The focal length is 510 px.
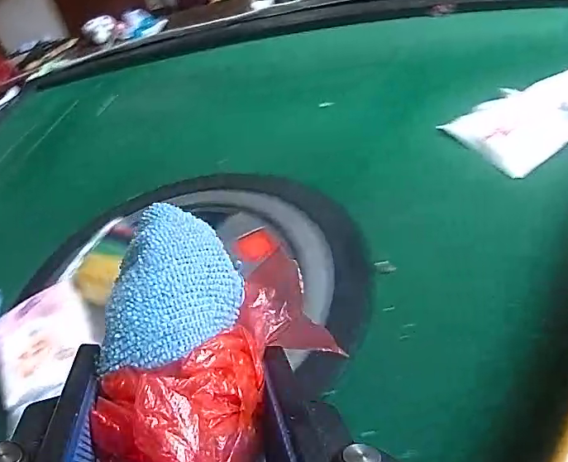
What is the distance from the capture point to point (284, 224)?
0.303 m

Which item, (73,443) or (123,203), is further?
(123,203)

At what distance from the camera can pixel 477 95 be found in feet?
1.194

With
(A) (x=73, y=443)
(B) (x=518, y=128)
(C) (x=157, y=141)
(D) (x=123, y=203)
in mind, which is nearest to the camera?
(A) (x=73, y=443)

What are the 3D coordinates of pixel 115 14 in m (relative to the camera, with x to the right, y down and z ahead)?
(-0.853, -1.166, 2.454)

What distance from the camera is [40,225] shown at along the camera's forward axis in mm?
377

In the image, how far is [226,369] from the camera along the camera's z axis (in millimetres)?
93

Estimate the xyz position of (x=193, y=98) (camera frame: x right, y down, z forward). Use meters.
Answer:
(-0.085, -0.130, 0.484)

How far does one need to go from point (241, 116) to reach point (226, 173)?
8.5 cm

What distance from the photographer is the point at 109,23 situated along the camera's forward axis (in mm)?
2345

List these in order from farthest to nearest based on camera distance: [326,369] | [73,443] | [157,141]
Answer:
[157,141] > [326,369] > [73,443]

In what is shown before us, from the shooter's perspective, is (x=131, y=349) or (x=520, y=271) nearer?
(x=131, y=349)

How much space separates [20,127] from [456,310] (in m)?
0.563

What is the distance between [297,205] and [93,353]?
0.225 meters

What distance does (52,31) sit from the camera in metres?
2.559

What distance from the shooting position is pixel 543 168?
0.285 meters

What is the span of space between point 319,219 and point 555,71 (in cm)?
25.0

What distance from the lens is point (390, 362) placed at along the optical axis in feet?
0.711

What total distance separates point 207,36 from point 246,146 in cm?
30.2

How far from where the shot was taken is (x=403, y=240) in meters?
0.271

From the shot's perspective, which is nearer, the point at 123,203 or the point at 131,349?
the point at 131,349

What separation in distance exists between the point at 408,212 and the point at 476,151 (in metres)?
0.073

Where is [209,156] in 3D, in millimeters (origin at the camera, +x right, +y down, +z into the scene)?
(-56, -58, 389)
